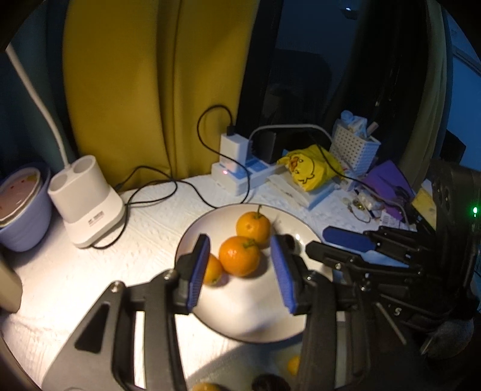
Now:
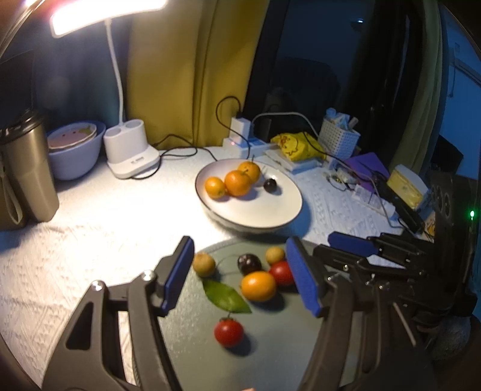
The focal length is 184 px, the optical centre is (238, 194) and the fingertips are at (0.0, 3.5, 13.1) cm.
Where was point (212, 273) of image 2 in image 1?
out of view
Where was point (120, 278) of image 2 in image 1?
out of view
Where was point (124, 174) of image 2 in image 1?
[82, 244]
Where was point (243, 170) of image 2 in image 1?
[246, 233]
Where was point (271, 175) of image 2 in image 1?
[286, 229]
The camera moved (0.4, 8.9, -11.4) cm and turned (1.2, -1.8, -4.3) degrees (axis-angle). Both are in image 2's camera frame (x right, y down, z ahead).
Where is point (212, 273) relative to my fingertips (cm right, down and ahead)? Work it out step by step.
In image 1: out of view, so can't triangulate
Depth ≈ 18.8 cm
Right of the camera ≈ -2.9 cm
Down from the camera ≈ 8.7 cm
From the fingertips = (right, down, depth) - fingertips = (-2.9, 8.7, 18.8) - (0.0, 3.5, 13.1) = (-2.9, 5.2, 5.7) cm
Between the fingers? no
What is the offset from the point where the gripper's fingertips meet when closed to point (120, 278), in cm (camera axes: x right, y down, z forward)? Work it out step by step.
In image 1: out of view, so can't triangulate
Depth ≈ 16.1 cm
Right of the camera ≈ -13.5 cm
Down from the camera ≈ 9.5 cm
From the fingertips = (right, down, depth) - fingertips = (-13.5, 9.5, 16.1) - (0.0, 3.5, 13.1) = (-13.5, 6.0, 3.0) cm
Between the fingers? no
